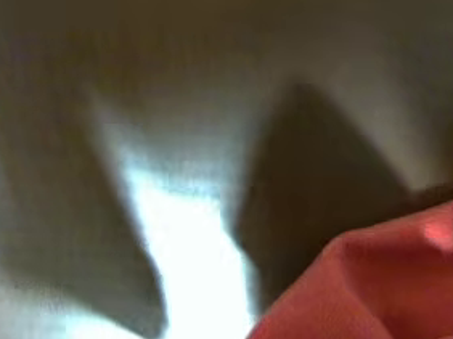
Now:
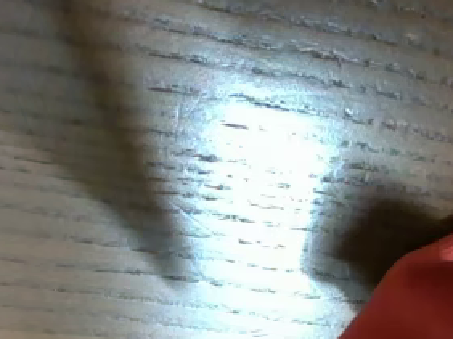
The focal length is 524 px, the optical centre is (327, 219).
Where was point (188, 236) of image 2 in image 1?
out of view
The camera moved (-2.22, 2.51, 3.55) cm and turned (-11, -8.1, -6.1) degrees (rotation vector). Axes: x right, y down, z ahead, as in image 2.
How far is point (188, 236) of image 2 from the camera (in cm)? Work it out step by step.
Match in image 1: out of view, so can't triangulate
Depth by eye: about 9.8 cm
